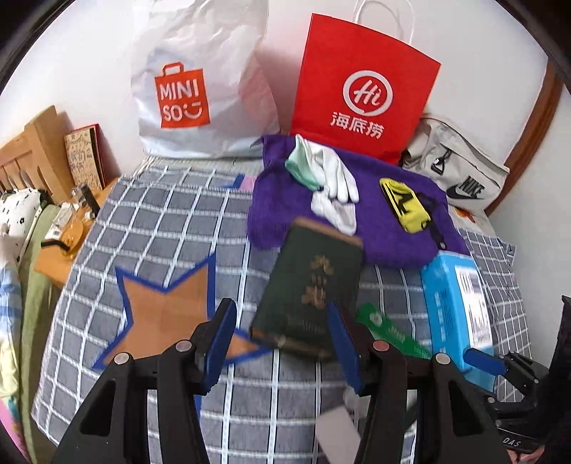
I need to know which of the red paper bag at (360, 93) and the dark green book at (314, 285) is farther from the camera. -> The red paper bag.
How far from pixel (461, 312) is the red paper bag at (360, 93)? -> 35.0 centimetres.
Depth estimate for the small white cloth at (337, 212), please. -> 28.3 centimetres.
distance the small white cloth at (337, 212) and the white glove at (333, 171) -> 6.6 centimetres.
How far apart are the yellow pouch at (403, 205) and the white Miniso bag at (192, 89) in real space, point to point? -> 36.7 centimetres.
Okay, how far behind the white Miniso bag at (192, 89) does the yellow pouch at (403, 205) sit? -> 11.5 centimetres.
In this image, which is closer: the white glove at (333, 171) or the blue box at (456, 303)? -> The blue box.
